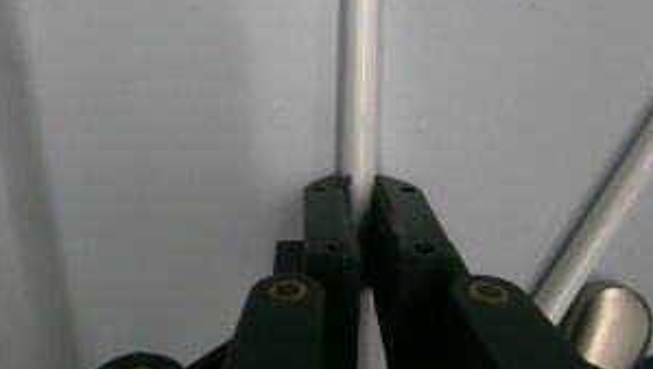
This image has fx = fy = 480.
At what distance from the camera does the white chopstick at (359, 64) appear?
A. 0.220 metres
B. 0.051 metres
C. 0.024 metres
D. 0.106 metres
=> D
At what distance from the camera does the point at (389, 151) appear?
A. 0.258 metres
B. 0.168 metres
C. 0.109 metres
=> C
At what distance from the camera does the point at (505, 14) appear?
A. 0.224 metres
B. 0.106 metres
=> B
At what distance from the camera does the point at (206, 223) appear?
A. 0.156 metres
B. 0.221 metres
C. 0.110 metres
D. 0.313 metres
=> C
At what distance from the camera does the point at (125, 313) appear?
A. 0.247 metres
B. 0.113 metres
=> B
